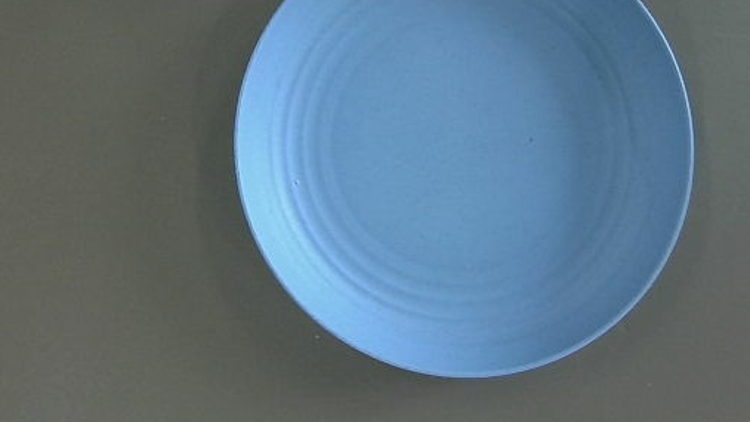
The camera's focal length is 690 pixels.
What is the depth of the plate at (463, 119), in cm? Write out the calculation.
Physical size ≈ 22.7 cm
Edges: (238, 169), (691, 123)
Size in the image = sqrt((691 - 238)^2 + (169 - 123)^2) = 455 px
Distance = focal length * physical size / size in the image = 690 * 22.7 / 455 = 34.4 cm
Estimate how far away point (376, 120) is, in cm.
36.1
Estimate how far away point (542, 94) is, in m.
0.364
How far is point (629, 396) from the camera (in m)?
0.357
